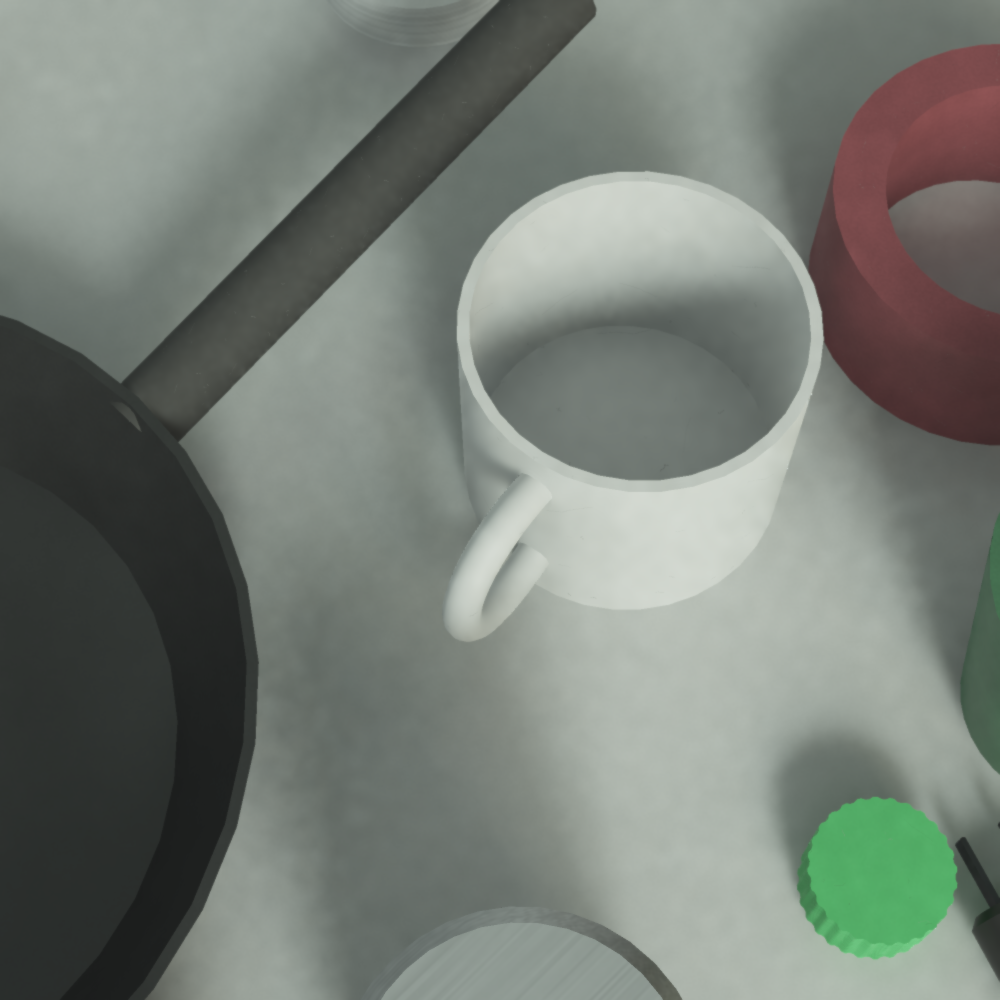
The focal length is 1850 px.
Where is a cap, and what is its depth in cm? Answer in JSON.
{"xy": [876, 878], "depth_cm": 46.2}
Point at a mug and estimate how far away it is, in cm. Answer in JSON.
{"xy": [626, 387], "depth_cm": 53.6}
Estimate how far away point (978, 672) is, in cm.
45.9
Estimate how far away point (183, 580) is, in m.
0.491
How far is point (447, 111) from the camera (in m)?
0.502
